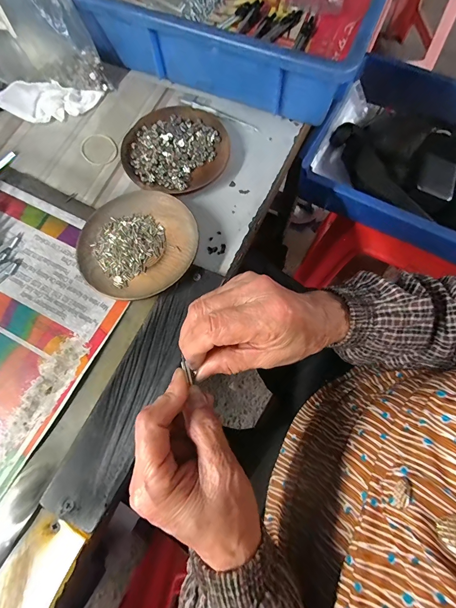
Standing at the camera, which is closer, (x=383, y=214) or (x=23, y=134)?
(x=23, y=134)

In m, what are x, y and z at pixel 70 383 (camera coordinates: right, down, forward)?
(-0.137, 0.069, 0.265)

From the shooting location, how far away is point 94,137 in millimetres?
355

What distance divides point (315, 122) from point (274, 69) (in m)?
0.079

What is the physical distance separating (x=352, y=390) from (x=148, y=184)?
1.022 feet

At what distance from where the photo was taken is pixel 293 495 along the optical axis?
12.15 inches

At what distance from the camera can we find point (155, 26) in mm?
313

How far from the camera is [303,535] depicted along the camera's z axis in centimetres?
27.6

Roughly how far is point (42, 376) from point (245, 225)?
23.8cm

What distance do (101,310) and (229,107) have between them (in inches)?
11.15

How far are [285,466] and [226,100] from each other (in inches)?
16.94

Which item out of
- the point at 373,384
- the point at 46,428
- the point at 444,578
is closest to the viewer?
the point at 444,578

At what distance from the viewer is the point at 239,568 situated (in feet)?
0.588

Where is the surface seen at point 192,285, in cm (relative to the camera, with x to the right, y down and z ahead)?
(-3.3, -1.7, 28.4)

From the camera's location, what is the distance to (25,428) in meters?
0.255

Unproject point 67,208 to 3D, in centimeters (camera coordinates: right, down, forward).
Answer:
(-17.1, -10.2, 32.4)

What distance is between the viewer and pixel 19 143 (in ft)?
1.157

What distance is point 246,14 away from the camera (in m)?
0.406

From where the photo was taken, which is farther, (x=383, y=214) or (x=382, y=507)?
(x=383, y=214)

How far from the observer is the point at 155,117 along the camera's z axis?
347mm

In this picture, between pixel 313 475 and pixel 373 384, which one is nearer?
pixel 313 475

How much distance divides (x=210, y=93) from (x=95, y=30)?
0.145 metres

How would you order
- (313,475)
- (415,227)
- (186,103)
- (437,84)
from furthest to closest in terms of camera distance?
(437,84)
(415,227)
(186,103)
(313,475)
